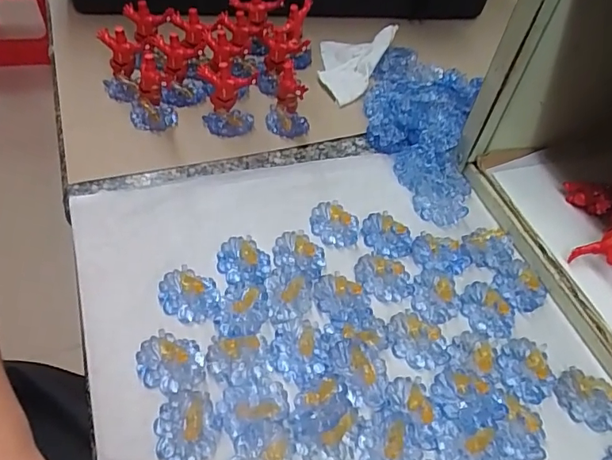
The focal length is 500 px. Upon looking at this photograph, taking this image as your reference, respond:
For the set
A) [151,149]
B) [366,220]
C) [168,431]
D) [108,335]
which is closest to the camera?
[168,431]

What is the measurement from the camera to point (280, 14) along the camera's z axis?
1.511 ft

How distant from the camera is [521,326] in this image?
0.999ft

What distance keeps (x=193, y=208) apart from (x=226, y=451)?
15.8cm

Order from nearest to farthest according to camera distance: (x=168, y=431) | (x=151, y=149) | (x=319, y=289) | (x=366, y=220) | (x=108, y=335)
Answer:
(x=168, y=431) → (x=108, y=335) → (x=319, y=289) → (x=366, y=220) → (x=151, y=149)

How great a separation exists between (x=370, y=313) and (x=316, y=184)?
0.109 m

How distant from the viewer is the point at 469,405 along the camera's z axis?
0.861 feet

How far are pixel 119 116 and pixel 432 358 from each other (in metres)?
0.292

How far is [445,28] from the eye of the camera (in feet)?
1.697

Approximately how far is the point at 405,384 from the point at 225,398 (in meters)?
0.097

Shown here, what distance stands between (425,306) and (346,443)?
0.098 metres

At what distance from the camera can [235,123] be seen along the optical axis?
38.6cm

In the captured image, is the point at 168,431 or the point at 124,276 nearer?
the point at 168,431

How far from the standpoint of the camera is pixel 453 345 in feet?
0.961

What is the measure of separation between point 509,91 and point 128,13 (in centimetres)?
30.4

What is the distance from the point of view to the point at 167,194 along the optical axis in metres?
0.341

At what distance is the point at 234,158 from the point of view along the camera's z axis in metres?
0.370

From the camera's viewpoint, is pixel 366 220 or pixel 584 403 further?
pixel 366 220

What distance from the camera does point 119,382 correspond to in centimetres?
26.4

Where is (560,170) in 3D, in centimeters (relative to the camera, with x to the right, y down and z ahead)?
(19.1, -4.5, 37.6)

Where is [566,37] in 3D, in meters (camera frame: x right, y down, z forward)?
(0.158, -0.116, 0.304)

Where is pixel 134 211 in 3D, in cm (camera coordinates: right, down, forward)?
(-11.3, -1.2, 33.2)
